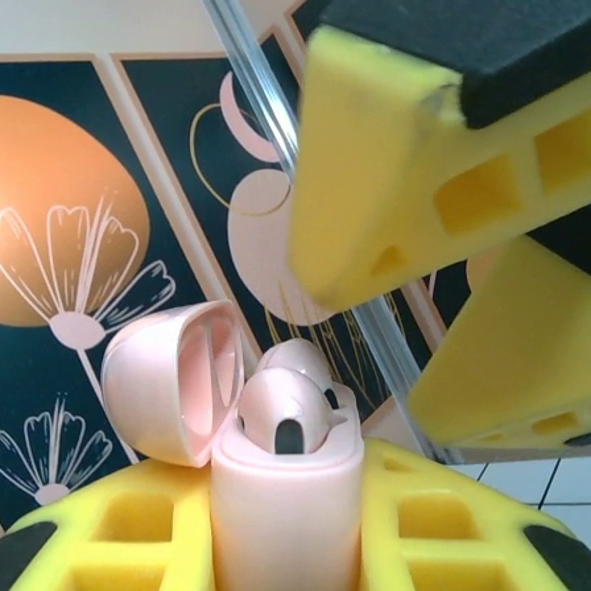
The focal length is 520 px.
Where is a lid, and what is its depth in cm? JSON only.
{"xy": [168, 383], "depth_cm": 6.6}
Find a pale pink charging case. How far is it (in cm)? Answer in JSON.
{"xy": [285, 500], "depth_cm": 5.9}
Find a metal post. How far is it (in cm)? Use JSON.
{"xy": [260, 87], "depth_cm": 83.6}
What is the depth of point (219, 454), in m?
0.065
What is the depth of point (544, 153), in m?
0.067
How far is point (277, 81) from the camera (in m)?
0.842
